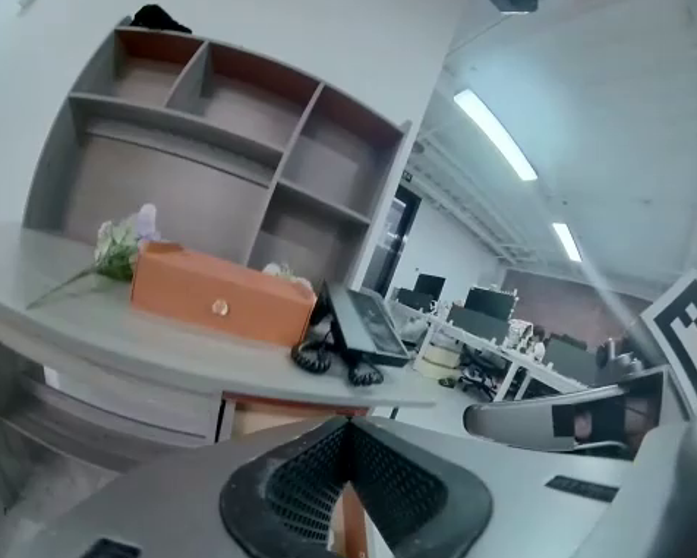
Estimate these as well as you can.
1. I need to know if the point at (x=520, y=410) is closer than 0.05 m to the camera. Write 1 for yes and 0 for no.
0
2. Do you think the point at (x=341, y=308) or the point at (x=494, y=125) is closer to the camera? Reply in plain English.
The point at (x=341, y=308) is in front.
3. Which of the point at (x=450, y=331) and the point at (x=338, y=309) is at the front, depth-wise? Reply in plain English.
The point at (x=338, y=309), by the look of it.
4. Between the point at (x=548, y=261) and the point at (x=440, y=309), which is nearer the lens? Reply in plain English.
The point at (x=440, y=309) sits closer.
5. Distance of the point at (x=494, y=125) relative to the point at (x=341, y=308)? Answer in meters. Round it. Reply in plain English.
Roughly 2.2 m in a straight line.
6. Measure the point at (x=440, y=309) to the point at (x=520, y=410), straight line. Answer in meters. Round it. Reply in plain English.
3.1 m or so.
